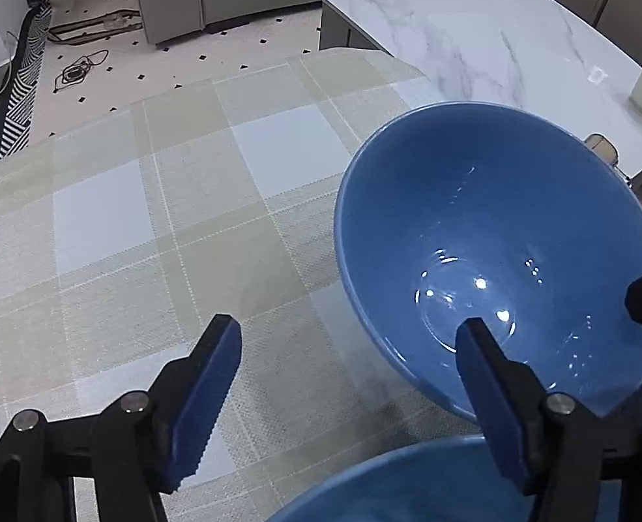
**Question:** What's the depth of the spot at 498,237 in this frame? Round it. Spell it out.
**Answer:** Twenty-three centimetres.

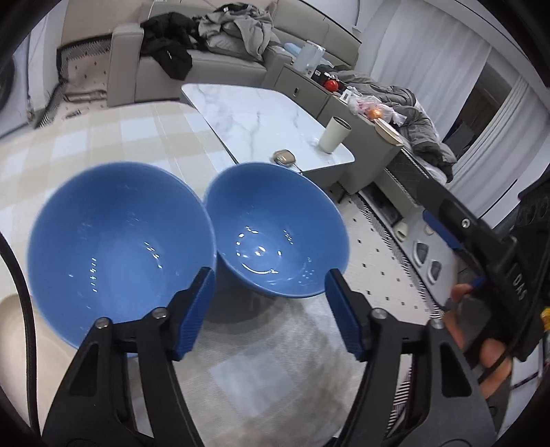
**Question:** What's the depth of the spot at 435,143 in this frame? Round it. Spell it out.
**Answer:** One hundred twenty-one centimetres.

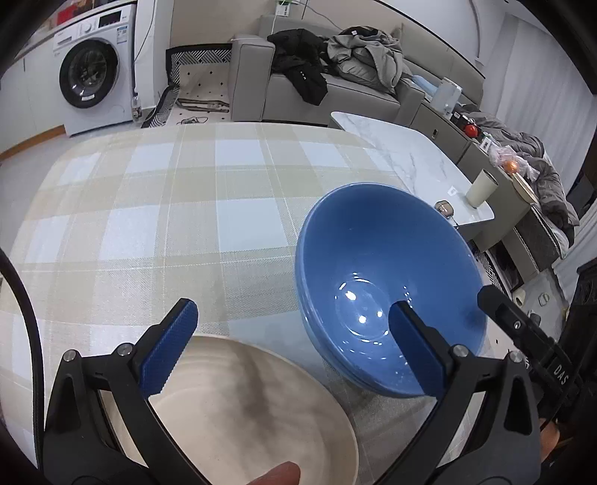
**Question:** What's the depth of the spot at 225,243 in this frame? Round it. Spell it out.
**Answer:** Twenty-five centimetres.

